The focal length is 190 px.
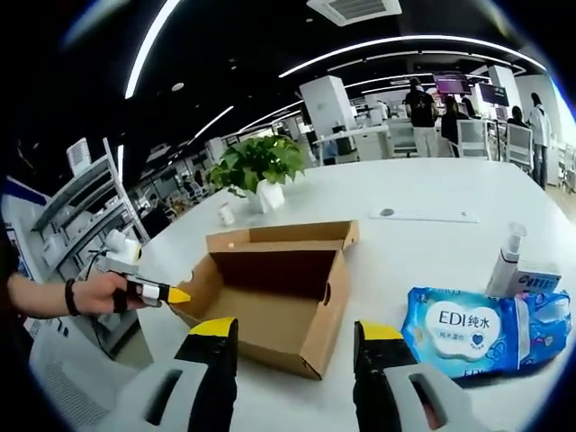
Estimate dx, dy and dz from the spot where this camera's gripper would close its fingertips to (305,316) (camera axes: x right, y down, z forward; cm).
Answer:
(0.4, 7.7, 15.3)

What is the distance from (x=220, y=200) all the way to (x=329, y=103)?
4.869 meters

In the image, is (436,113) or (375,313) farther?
(436,113)

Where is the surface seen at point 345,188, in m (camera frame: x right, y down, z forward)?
(0.189, -0.168, 0.699)

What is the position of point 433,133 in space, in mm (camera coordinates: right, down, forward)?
(1876, -1352, 1836)

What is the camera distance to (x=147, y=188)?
15.198 ft

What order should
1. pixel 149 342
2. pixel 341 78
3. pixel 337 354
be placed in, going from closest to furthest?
pixel 337 354, pixel 149 342, pixel 341 78

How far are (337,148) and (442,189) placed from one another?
398.6 cm

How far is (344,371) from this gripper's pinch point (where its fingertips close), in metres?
0.140

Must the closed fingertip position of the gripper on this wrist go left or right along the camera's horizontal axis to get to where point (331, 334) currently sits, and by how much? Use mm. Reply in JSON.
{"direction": "right", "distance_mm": 33}

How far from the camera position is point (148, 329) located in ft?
1.127

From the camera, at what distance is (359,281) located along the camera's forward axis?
30.9cm

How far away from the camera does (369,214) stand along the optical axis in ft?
1.581

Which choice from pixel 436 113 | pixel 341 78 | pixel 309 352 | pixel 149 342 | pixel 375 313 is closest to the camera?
pixel 309 352

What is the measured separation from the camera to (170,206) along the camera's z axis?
4.624 metres

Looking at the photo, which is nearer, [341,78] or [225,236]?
[225,236]

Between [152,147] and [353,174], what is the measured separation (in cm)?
590.5

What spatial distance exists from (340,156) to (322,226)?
4.107 meters

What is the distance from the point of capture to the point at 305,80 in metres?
4.269

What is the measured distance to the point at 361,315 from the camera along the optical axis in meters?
0.251

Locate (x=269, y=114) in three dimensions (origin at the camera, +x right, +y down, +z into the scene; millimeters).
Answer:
(-861, -3867, 5349)

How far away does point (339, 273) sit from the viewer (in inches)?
9.63

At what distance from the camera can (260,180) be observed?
25.50 inches

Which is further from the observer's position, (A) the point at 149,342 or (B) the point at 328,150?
(B) the point at 328,150

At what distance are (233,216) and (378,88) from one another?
664.5cm

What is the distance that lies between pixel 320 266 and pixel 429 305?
17.3 centimetres

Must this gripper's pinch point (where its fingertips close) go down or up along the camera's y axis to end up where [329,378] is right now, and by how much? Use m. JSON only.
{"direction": "down", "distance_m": 0.126}
